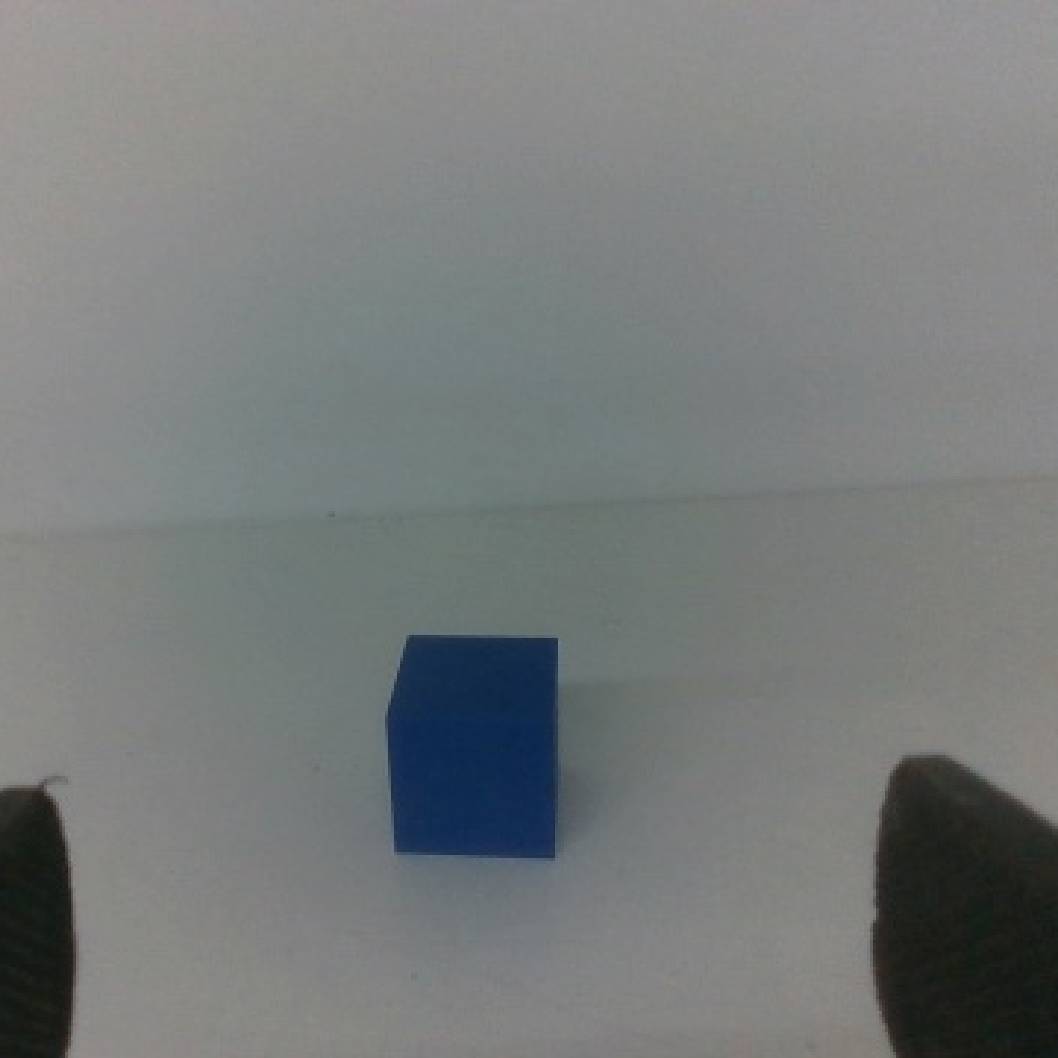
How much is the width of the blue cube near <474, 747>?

approx. 50 millimetres

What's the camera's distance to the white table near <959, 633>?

approx. 520 millimetres

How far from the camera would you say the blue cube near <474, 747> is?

approx. 396 millimetres

